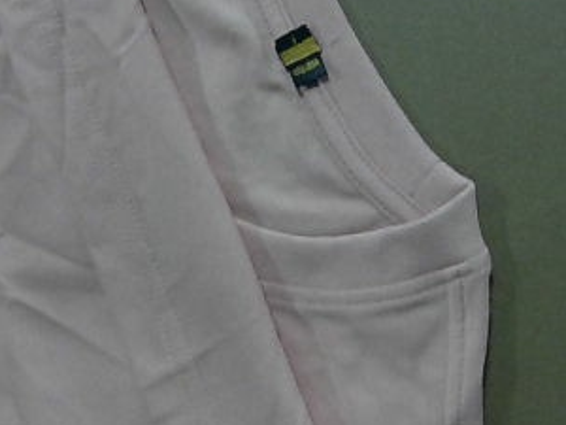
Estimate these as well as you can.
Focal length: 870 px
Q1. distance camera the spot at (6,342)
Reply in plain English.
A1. The distance between the lens and the spot at (6,342) is 11.8 inches.

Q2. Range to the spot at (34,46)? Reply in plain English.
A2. Measured from the camera, the spot at (34,46) is 11.5 inches away.

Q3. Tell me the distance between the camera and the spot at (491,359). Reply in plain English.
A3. Seen from the camera, the spot at (491,359) lies at a depth of 9.9 inches.

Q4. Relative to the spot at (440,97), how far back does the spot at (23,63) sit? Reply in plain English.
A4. The distance from the camera to the spot at (23,63) exceeds that to the spot at (440,97) by 1.6 inches.

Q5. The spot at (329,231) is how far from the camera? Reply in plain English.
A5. The camera's distance to the spot at (329,231) comes out to 10.4 inches.

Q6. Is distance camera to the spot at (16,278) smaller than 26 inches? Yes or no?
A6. Yes.

